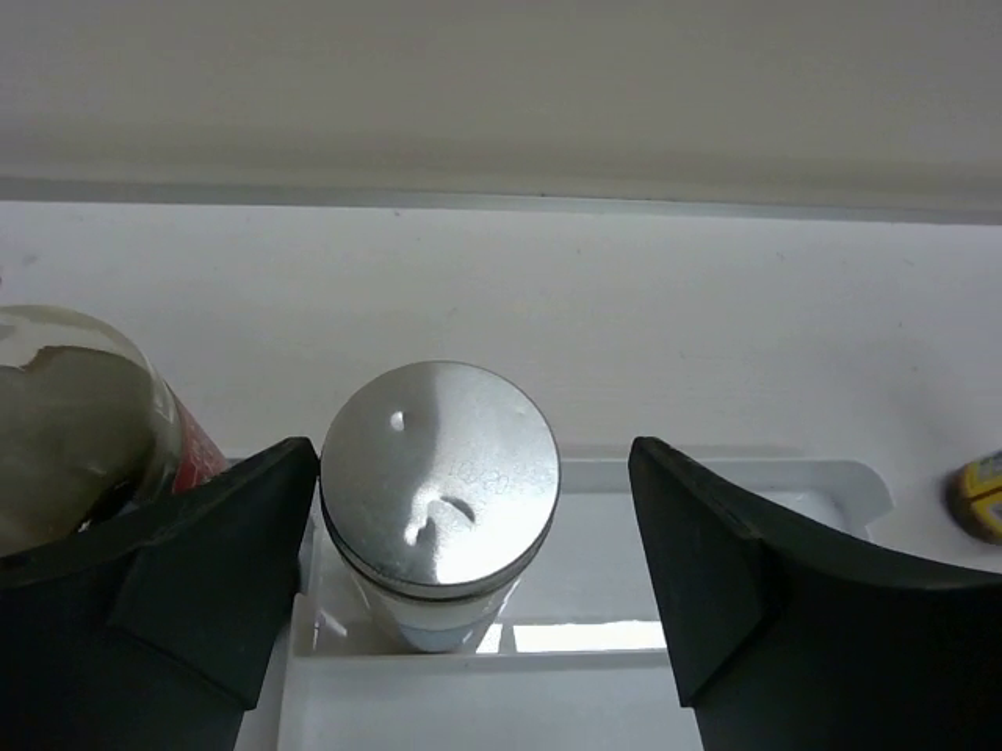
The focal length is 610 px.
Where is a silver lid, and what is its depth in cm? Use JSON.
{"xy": [440, 462], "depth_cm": 14.6}
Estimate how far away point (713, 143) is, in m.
0.400
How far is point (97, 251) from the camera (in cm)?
35.6
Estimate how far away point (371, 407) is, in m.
0.151
